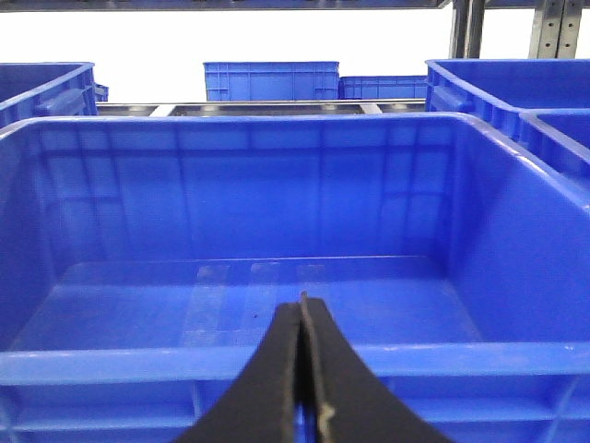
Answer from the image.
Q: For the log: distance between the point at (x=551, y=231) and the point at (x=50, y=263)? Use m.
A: Straight line: 0.428 m.
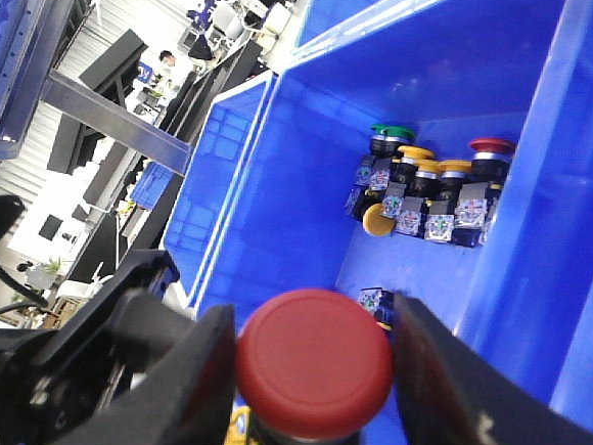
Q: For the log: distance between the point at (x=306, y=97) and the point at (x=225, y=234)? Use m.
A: Straight line: 0.177 m.
